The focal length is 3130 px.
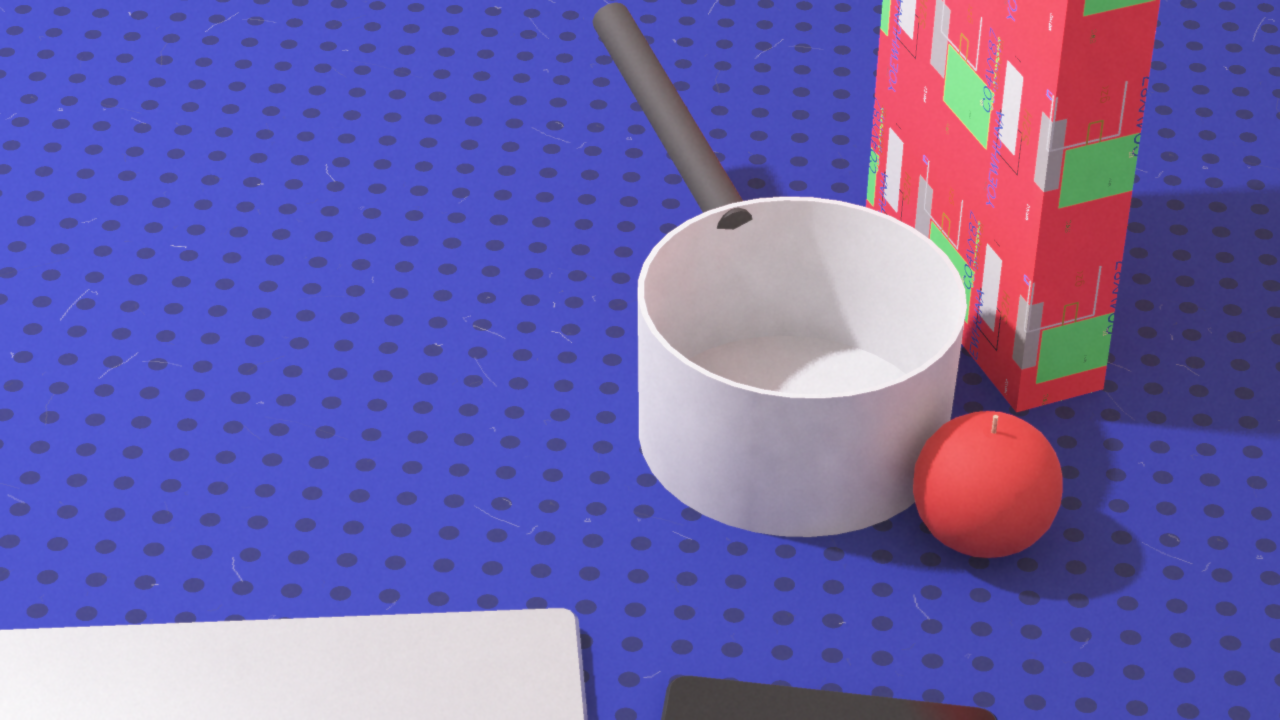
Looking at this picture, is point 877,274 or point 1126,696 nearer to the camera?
point 1126,696

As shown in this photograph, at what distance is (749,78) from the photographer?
1.943 metres

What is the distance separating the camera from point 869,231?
1.682 m

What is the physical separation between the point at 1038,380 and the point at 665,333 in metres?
0.203

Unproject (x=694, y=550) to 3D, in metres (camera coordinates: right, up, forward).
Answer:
(0.028, -0.098, 1.605)

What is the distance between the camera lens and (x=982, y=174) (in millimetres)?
1665

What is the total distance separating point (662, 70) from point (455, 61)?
0.800 ft

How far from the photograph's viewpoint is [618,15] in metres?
1.769

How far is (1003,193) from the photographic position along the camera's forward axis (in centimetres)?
164.7

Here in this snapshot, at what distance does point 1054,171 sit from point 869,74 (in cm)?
36.8

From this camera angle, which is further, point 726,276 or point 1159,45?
point 1159,45

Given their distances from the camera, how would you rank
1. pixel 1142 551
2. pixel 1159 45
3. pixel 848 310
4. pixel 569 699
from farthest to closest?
pixel 1159 45, pixel 848 310, pixel 1142 551, pixel 569 699

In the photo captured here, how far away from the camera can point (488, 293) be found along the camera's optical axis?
176.9 centimetres

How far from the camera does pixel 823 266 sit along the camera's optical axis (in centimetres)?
170.7

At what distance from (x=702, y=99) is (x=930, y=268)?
1.016 ft

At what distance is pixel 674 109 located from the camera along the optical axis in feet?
5.652

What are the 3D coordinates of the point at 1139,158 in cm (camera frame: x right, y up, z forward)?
(30.1, 12.1, 188.5)
